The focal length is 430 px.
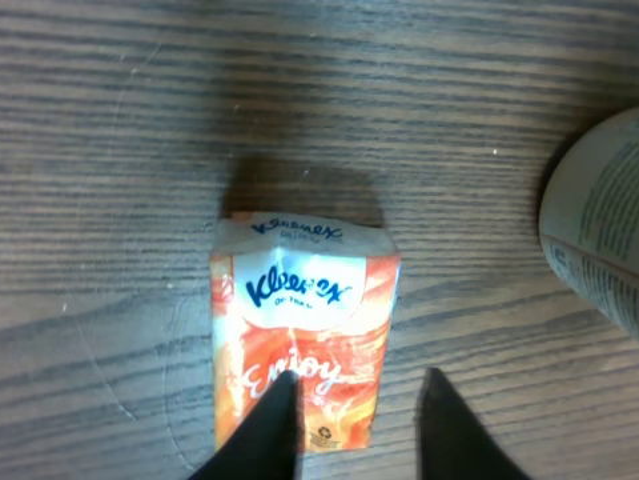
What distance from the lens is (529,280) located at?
15.4cm

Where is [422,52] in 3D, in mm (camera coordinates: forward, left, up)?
(120, -29, 53)

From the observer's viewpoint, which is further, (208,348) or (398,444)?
(398,444)

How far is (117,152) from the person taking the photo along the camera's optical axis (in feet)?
0.407

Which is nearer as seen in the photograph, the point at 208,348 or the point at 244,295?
the point at 244,295

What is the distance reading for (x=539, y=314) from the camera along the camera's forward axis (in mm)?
161

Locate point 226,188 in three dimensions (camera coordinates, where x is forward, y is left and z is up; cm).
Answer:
(13.1, 2.7, 1.5)

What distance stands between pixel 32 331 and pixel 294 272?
0.091 metres

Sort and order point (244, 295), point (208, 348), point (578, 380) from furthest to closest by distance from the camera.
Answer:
point (578, 380) → point (208, 348) → point (244, 295)

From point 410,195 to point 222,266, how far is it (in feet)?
0.205

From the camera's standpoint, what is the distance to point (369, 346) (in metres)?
0.126

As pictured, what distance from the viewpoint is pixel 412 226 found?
0.141m

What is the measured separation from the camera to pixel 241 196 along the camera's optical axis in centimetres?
13.2

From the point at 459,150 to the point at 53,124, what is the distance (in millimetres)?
115

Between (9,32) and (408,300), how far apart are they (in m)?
0.135

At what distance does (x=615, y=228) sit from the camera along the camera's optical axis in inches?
4.19

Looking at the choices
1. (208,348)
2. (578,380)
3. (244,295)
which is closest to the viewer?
(244,295)

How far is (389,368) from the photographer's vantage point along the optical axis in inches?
6.44

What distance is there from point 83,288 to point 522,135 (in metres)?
0.145

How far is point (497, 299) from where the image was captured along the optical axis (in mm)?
156

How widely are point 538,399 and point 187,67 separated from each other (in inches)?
7.20

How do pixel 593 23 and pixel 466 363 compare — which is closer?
pixel 593 23

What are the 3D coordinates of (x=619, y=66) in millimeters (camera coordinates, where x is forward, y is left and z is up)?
(126, -93, 54)
